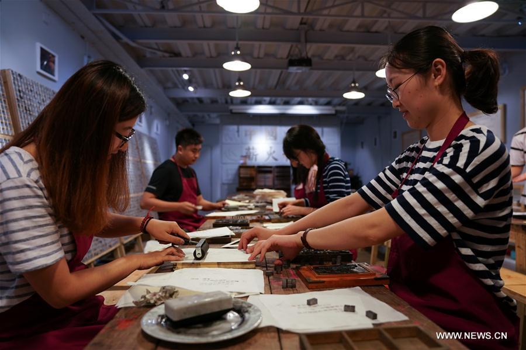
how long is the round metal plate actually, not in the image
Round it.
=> Roughly 22 centimetres
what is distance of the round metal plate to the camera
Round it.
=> Roughly 81 centimetres
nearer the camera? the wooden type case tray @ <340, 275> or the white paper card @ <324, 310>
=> The white paper card
